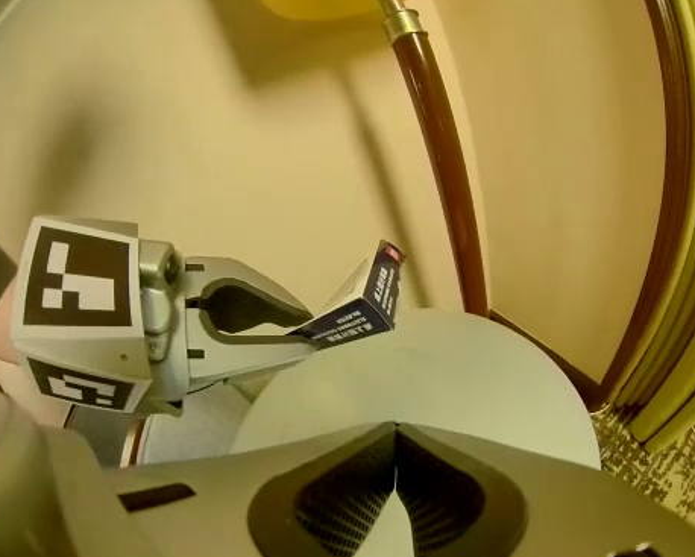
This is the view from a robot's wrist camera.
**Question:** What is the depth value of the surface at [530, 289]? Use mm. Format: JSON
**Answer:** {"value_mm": 631}

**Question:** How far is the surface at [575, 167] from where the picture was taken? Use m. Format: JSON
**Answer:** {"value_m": 0.340}

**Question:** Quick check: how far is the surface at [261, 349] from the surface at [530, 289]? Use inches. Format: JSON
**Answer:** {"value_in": 32.9}

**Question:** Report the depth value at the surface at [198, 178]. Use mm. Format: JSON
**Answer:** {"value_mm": 545}

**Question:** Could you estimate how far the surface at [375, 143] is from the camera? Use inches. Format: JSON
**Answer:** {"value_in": 23.7}

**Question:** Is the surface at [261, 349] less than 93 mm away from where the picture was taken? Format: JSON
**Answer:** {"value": false}

